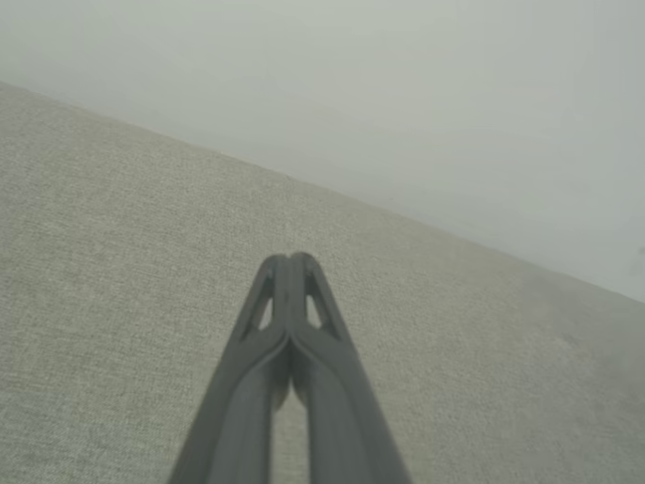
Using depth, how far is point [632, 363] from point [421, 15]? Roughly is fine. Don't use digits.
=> eighteen inches
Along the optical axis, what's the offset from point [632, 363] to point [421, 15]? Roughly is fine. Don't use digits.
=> six inches
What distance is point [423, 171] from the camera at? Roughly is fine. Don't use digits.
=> twenty-seven inches
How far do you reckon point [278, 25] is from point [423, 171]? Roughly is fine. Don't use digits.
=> eleven inches
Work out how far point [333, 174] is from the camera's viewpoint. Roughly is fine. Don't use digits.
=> twenty-seven inches
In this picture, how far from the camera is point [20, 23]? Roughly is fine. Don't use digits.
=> twenty-one inches
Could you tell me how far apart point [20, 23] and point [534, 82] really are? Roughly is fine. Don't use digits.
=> twenty-six inches
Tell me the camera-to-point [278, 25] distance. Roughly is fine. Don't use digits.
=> twenty-two inches
